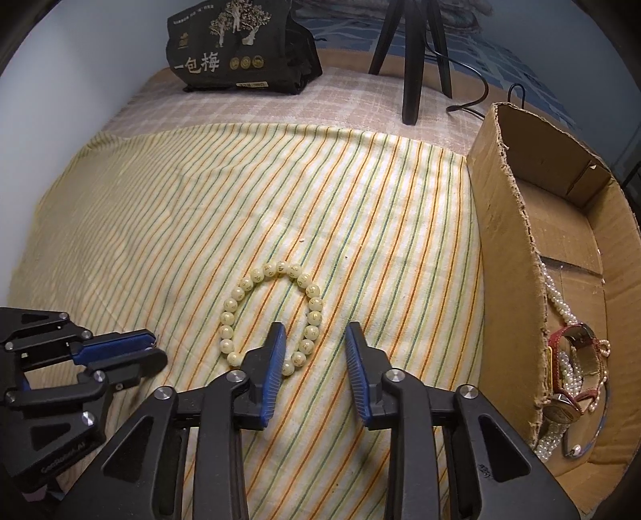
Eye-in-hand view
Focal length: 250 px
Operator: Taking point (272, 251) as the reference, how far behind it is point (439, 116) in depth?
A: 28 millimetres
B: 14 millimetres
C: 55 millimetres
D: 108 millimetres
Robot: C
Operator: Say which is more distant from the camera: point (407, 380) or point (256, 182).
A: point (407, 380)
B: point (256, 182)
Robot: B
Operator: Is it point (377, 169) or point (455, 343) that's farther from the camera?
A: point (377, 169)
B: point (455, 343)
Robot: A
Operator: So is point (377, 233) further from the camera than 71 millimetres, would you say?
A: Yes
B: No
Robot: A
